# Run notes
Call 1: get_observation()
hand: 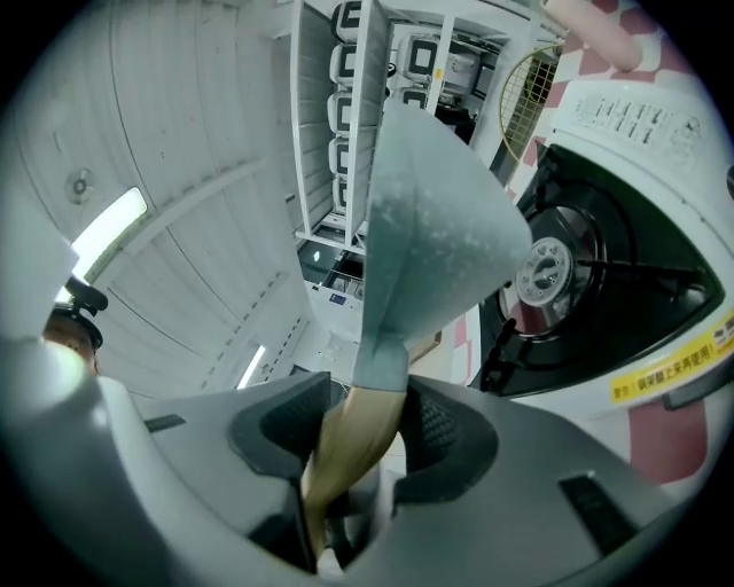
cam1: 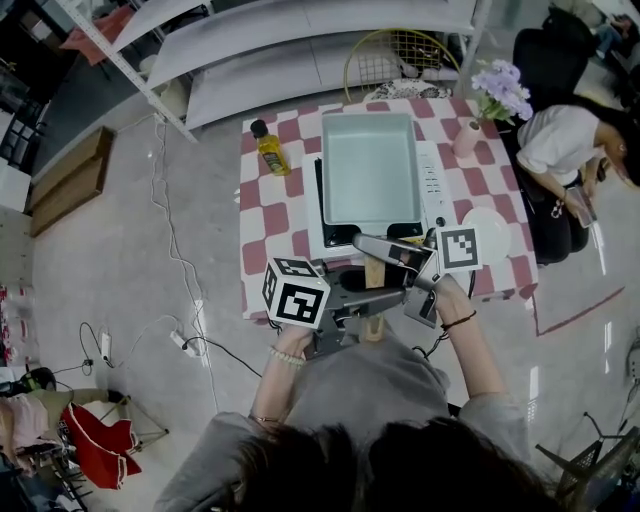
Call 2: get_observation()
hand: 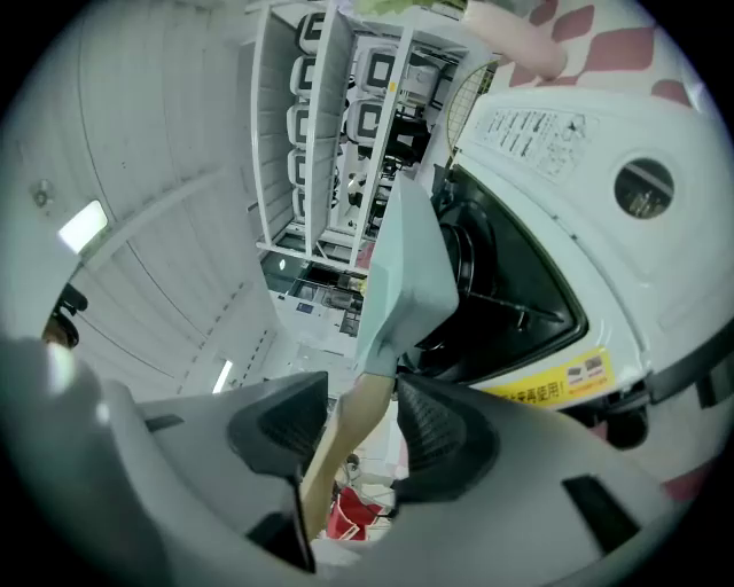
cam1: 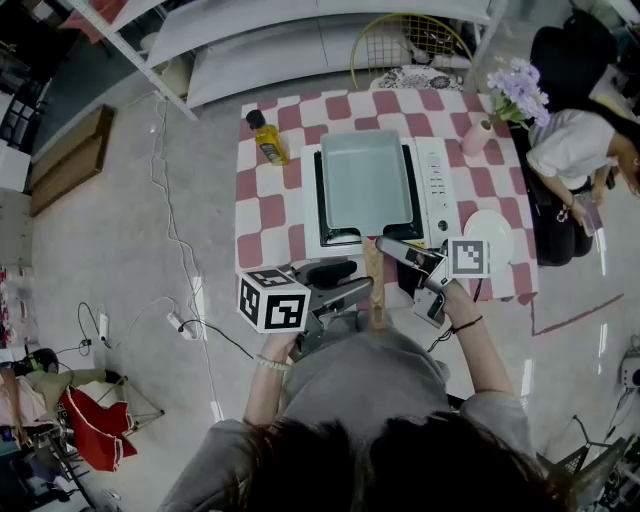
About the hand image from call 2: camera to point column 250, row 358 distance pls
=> 3.41 m
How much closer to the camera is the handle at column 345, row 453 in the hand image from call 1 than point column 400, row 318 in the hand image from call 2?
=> 0.04 m
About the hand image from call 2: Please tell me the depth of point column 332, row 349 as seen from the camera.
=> 4.18 m
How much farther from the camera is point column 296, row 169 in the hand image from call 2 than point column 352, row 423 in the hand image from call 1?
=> 1.05 m
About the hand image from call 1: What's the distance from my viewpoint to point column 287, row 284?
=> 3.26 m
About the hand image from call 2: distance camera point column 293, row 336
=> 4.22 m
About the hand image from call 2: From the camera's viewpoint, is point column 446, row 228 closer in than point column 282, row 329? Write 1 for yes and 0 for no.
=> 1
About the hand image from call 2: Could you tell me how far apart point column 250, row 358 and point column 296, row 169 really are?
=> 3.98 m
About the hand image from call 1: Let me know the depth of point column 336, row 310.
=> 4.75 m
